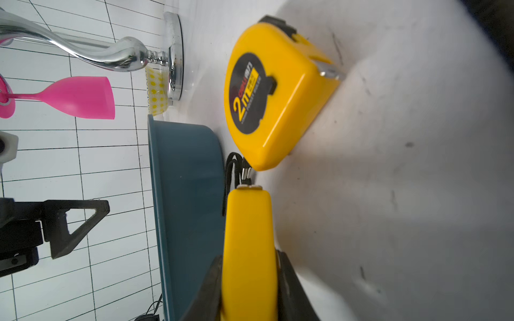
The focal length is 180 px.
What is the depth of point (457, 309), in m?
0.050
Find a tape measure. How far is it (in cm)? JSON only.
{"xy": [282, 79], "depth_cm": 6.8}
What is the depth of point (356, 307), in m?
0.075
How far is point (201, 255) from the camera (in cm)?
15.7
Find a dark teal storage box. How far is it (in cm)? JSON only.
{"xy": [186, 157], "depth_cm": 16.2}
